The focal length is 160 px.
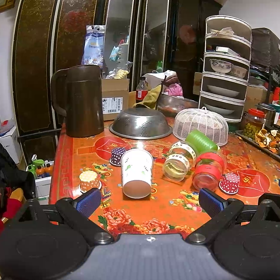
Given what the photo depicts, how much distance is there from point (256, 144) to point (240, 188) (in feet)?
1.064

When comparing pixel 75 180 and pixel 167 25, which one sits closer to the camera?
pixel 75 180

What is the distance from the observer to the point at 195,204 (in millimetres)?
275

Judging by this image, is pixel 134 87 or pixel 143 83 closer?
pixel 143 83

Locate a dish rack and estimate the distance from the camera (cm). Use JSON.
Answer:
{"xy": [225, 66], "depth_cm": 56.2}

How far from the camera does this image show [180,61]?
4.222 feet

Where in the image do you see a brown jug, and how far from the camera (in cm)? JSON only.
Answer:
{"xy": [82, 101], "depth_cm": 52.1}

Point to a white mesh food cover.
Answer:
(201, 126)

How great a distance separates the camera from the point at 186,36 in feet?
3.933

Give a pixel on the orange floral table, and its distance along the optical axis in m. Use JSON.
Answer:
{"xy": [149, 213], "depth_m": 0.259}

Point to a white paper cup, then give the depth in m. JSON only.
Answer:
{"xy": [136, 171], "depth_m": 0.278}

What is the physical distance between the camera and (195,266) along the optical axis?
3.9cm

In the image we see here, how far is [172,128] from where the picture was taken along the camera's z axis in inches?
25.68

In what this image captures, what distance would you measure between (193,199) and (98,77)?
0.499 metres

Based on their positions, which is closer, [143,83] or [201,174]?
[201,174]

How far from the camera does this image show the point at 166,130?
0.604m

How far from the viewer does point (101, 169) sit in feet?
1.246

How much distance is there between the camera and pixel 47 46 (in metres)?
0.824

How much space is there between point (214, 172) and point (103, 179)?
9.30 inches

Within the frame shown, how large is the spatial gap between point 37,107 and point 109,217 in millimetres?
1062

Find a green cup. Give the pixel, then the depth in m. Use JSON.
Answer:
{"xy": [201, 140], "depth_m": 0.412}

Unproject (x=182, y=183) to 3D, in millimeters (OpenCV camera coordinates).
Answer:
(93, 95, 337)

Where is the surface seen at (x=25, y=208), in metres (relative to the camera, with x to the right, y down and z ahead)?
(-0.072, 0.040, 0.074)
